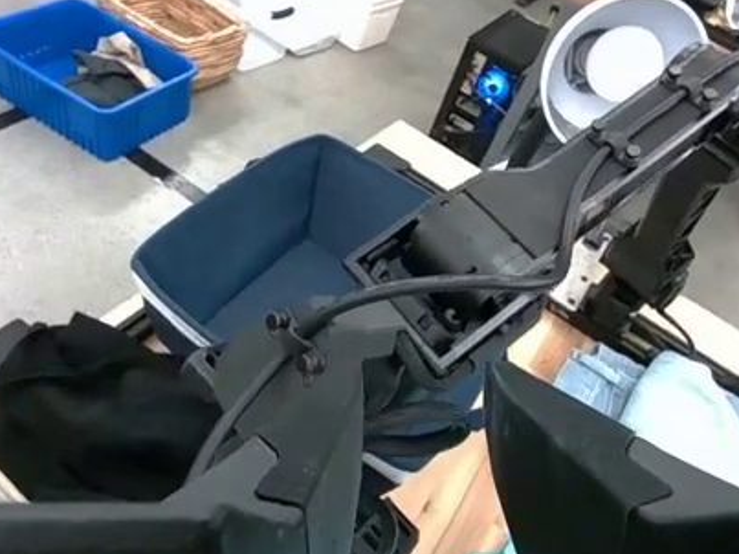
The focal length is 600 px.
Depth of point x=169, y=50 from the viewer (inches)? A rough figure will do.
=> 81 in
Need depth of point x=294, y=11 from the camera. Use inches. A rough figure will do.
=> 104 in
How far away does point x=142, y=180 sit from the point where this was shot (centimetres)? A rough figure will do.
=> 190 cm
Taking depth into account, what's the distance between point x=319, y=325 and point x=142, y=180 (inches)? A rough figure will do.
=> 72 in
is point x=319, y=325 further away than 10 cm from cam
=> yes
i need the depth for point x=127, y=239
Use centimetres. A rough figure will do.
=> 172 cm
